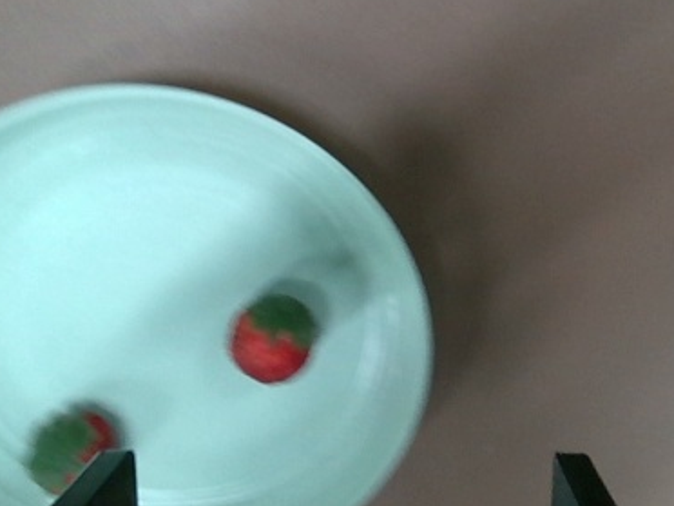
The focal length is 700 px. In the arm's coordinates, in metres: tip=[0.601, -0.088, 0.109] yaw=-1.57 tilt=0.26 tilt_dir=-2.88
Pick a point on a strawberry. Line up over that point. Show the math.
Strawberry: pixel (274, 330)
Spot straight below the gripper: (344, 272)
Offset right in the image ≈ -0.025 m
Offset up in the image ≈ -0.012 m
Image right, in the arm's axes = (cos(yaw), sin(yaw)) = (cos(-1.57), sin(-1.57)) = (0.001, -1.000)
Image up, in the arm's axes = (-sin(yaw), cos(yaw)) = (1.000, 0.001)
Move = offset right * image right + offset up * image up = -0.025 * (0.001, -1.000) + (-0.012) * (1.000, 0.001) = (-0.012, 0.025) m
New position = tip + move = (0.601, -0.088) + (-0.012, 0.025) = (0.589, -0.063) m
Length of the move = sqrt((-0.012)^2 + 0.025^2) = 0.028 m
Already lined up (within 0.02 m)? 0.028 >= 0.02, so no
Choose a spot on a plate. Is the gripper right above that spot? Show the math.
Plate: pixel (69, 256)
Spot straight below the gripper: (344, 272)
Offset right in the image ≈ -0.101 m
Offset up in the image ≈ 0.010 m
Image right, in the arm's axes = (cos(yaw), sin(yaw)) = (cos(-1.57), sin(-1.57)) = (0.001, -1.000)
Image up, in the arm's axes = (-sin(yaw), cos(yaw)) = (1.000, 0.001)
Move = offset right * image right + offset up * image up = -0.101 * (0.001, -1.000) + 0.010 * (1.000, 0.001) = (0.010, 0.101) m
New position = tip + move = (0.601, -0.088) + (0.010, 0.101) = (0.611, 0.013) m
Length of the move = sqrt(0.010^2 + 0.101^2) = 0.101 m
Lined up (within 0.02 m)? 0.101 >= 0.02, so no
